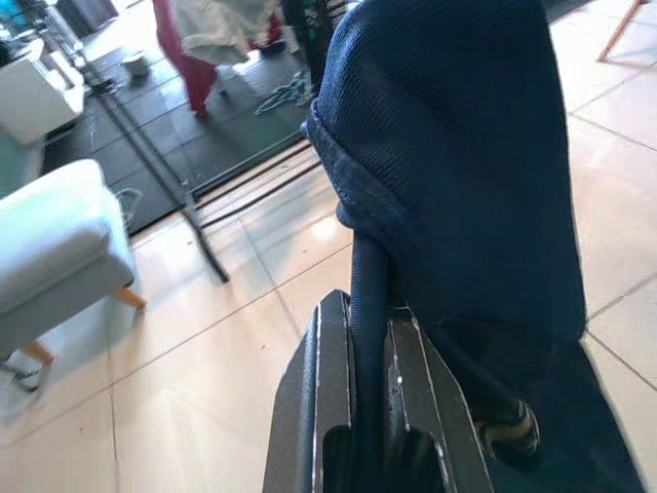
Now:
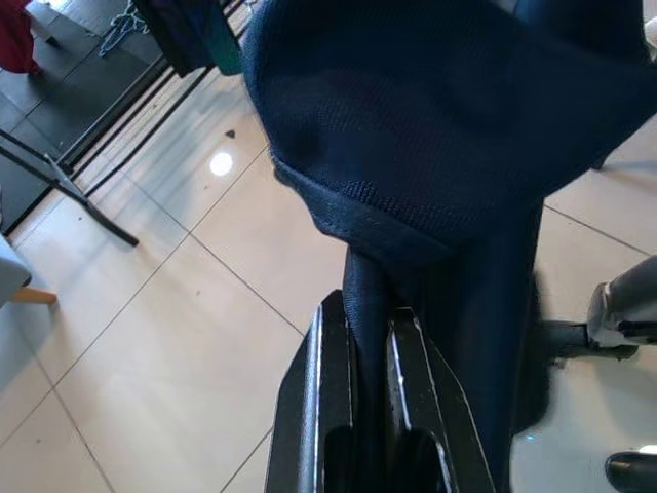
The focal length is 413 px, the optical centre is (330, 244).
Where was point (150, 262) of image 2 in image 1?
[233, 302]
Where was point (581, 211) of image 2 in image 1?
out of view
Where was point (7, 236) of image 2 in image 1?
[130, 237]
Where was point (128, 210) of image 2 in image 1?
[231, 248]
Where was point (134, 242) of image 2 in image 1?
[226, 279]
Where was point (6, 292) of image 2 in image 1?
[111, 287]
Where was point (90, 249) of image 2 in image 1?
[188, 272]
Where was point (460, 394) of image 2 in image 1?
on the gripper
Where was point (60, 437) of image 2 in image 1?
[99, 433]
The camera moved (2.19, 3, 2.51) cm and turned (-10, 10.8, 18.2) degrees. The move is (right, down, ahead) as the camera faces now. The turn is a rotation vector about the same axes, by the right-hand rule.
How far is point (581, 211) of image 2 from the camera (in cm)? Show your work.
In image 1: out of view, so can't triangulate
Depth by eye: about 85.4 cm
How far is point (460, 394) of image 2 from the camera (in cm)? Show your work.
In image 1: it moves with the camera, so can't triangulate
Depth by eye: about 7.1 cm
